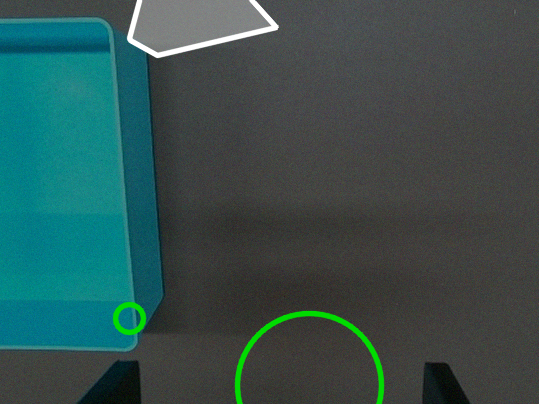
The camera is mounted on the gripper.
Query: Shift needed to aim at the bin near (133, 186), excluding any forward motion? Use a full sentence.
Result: Aiming the tool tip at the bin near (133, 186) without moving forward requires 17.1 centimeters left and 3.9 centimeters up.
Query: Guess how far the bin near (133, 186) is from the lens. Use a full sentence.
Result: The bin near (133, 186) appears at a camera distance of 47.6 centimeters.
